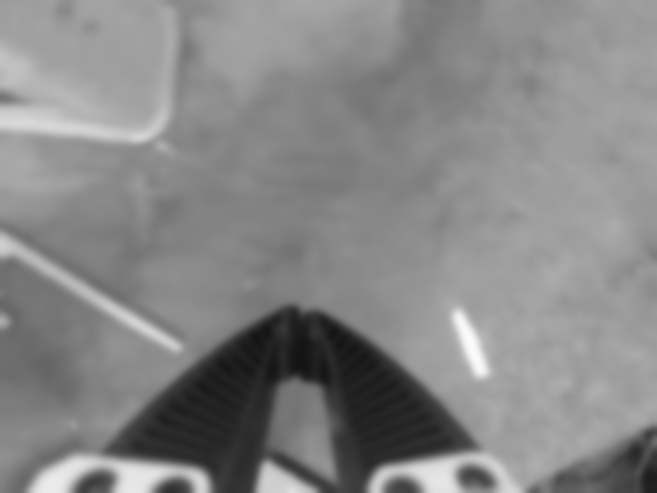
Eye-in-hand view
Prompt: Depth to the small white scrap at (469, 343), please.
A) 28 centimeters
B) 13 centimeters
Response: A

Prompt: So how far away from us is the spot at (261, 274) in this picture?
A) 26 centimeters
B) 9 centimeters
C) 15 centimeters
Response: A

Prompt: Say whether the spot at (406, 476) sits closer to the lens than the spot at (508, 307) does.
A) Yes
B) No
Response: A

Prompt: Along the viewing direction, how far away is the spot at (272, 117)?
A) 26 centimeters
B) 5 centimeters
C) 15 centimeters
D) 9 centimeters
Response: A

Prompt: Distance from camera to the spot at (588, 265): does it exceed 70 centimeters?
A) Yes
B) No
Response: B

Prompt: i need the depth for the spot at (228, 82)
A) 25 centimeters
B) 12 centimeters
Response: A

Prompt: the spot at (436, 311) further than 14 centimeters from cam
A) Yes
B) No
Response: A

